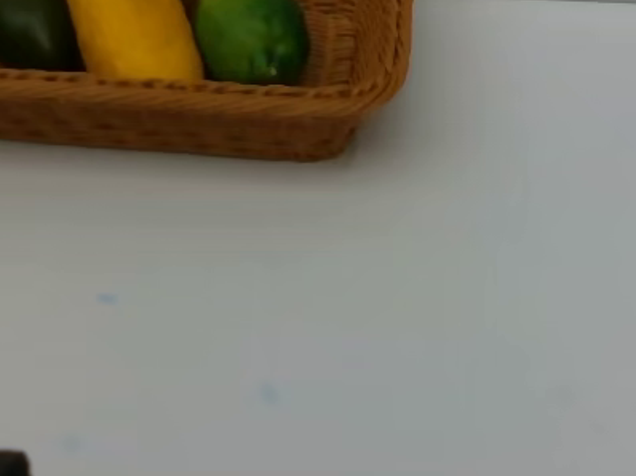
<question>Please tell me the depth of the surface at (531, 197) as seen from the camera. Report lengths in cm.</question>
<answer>Its depth is about 52.5 centimeters.</answer>
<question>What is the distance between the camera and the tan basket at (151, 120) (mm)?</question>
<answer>It's roughly 515 millimeters from the lens.</answer>
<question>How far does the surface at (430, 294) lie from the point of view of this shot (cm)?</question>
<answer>47.6 centimeters from the camera.</answer>
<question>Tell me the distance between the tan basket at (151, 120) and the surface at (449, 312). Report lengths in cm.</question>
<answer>Somewhere around 18.8 centimeters.</answer>
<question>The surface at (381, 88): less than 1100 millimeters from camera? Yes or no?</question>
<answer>yes</answer>
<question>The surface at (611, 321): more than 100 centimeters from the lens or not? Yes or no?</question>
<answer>no</answer>
